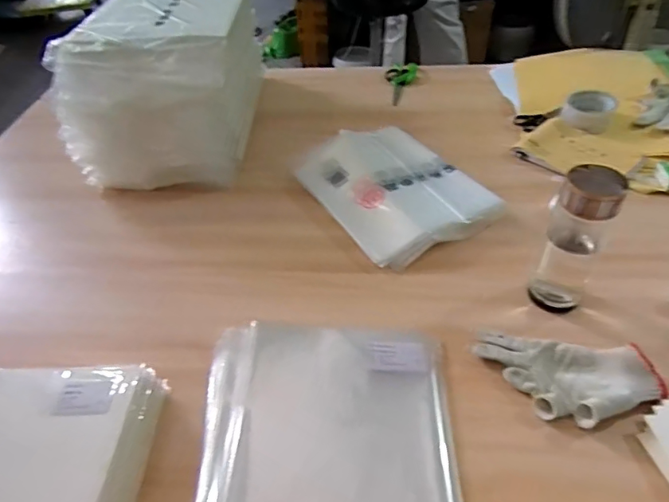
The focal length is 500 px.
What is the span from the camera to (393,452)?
52.4 cm

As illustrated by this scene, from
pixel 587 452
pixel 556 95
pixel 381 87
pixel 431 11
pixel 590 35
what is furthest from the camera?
pixel 431 11

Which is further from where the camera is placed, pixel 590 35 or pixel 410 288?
pixel 590 35

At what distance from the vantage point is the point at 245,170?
0.947 m

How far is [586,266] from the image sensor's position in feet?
2.022

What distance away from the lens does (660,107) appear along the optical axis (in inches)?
38.07

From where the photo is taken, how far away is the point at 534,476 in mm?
513

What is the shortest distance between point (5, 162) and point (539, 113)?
1.127 m

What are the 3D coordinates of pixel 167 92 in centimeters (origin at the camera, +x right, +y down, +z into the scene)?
(-25.4, -24.0, 75.0)

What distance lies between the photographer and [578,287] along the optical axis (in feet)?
2.075

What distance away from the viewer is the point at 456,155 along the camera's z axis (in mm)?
935

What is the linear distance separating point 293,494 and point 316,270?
1.097 ft

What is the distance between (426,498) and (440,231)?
1.262ft

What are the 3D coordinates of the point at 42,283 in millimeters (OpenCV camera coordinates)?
(-500, 55, 828)

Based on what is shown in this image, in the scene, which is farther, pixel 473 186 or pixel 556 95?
pixel 556 95

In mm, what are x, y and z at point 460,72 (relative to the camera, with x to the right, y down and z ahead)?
(296, -419, 1198)

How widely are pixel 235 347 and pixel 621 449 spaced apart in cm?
43.8

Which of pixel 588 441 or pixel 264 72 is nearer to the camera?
pixel 588 441

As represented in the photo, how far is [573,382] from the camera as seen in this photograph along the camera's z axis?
0.578 meters

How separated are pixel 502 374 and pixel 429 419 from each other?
111 millimetres

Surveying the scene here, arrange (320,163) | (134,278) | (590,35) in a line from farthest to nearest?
(590,35) > (320,163) > (134,278)

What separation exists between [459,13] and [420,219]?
196.8 centimetres

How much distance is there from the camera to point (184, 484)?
1.727ft
